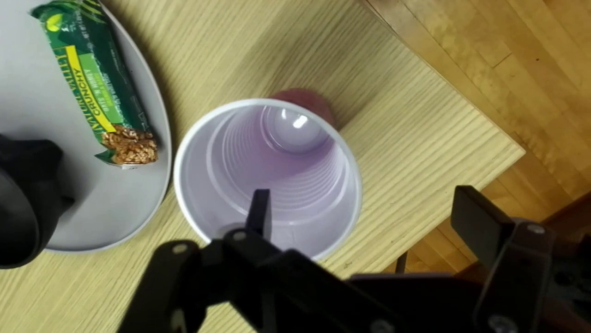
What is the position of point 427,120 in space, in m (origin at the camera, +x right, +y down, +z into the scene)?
(0.098, -0.032, 0.257)

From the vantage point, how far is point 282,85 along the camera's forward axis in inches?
10.27

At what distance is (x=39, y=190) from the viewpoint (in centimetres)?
26.2

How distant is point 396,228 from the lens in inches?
11.72

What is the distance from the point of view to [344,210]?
0.178 m

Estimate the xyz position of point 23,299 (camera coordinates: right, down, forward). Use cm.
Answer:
(-32.4, 16.1, 39.6)

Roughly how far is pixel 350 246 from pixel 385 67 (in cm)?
16.2

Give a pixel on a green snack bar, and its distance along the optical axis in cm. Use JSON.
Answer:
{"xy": [93, 83], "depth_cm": 24.6}

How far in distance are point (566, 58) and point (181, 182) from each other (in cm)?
106.6

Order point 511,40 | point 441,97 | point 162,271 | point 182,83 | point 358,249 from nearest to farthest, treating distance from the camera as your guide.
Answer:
point 162,271 < point 441,97 < point 182,83 < point 358,249 < point 511,40

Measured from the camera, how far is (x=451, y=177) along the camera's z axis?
0.273m

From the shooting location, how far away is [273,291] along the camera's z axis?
0.092m

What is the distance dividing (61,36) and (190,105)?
0.314 ft

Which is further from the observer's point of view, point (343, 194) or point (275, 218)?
point (275, 218)

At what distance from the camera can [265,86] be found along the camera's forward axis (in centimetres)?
26.3

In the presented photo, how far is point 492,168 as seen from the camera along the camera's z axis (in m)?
0.265

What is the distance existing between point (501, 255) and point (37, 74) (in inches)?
13.51

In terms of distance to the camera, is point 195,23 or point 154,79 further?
point 154,79
